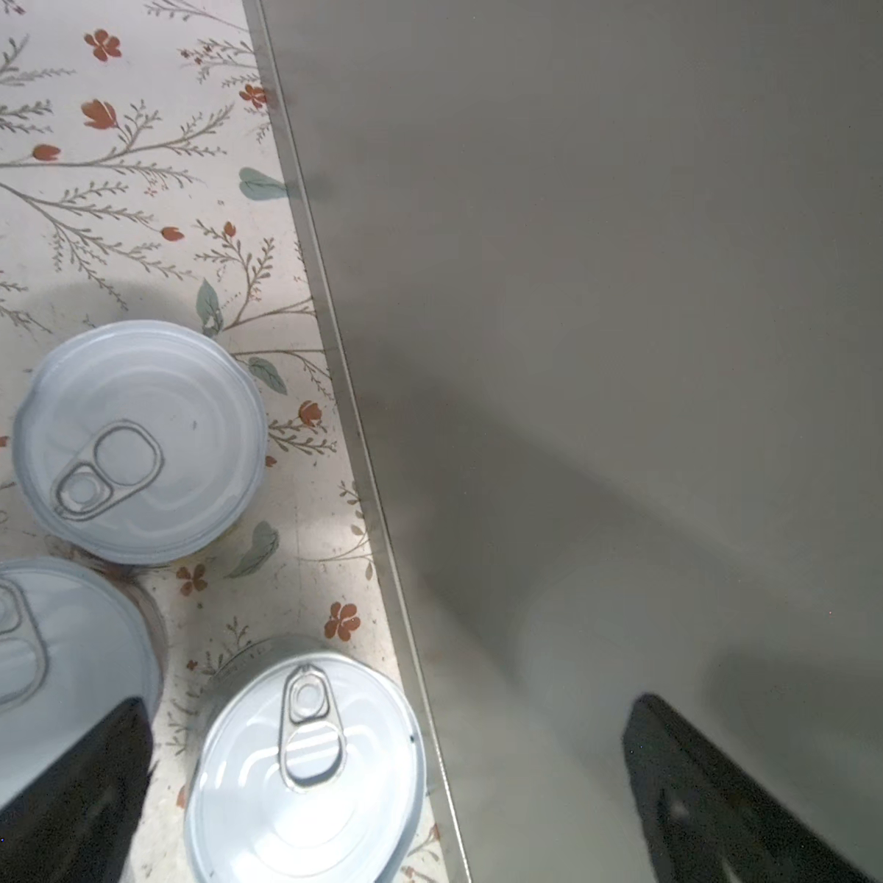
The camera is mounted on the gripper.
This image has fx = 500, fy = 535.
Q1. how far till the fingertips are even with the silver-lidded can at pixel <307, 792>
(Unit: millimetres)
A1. 30 mm.

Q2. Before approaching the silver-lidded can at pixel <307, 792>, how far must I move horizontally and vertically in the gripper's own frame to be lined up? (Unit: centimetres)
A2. Left: 2.4 cm and down: 7.1 cm.

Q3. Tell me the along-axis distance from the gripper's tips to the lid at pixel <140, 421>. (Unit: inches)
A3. 3.4 in.

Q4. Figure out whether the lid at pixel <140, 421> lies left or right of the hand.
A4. Left.

